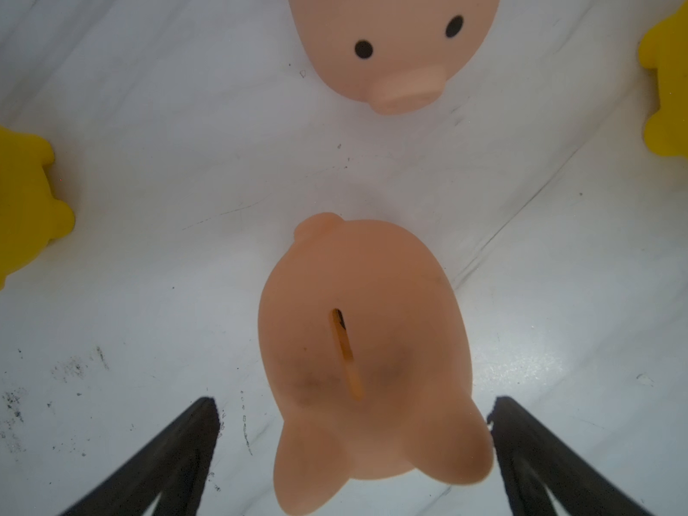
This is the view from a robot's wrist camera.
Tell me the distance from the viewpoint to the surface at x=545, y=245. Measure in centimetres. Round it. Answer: Roughly 18 centimetres from the viewpoint.
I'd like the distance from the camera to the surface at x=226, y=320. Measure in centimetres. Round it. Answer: 22 centimetres.
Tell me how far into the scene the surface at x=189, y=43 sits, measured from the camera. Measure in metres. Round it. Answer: 0.20 metres.
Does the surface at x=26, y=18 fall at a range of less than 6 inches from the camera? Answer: No.
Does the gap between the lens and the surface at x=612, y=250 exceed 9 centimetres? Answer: Yes.
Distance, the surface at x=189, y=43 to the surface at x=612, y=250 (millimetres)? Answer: Estimated: 310 millimetres.
